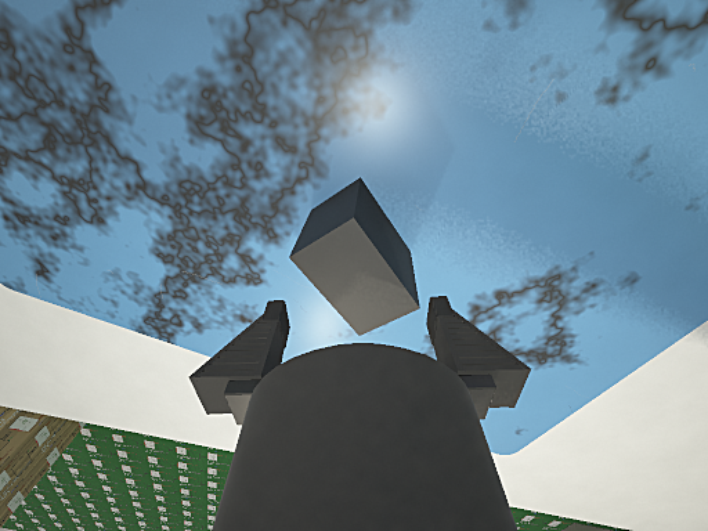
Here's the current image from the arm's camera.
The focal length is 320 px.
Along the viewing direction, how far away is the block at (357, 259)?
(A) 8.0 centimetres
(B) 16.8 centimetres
(B) 16.8 centimetres
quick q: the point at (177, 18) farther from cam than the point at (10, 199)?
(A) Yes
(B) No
(B) No
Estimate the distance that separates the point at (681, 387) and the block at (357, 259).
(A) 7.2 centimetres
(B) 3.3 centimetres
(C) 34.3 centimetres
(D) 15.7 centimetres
(C) 34.3 centimetres
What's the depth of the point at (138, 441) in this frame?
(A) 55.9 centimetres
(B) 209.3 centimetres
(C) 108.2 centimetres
(B) 209.3 centimetres
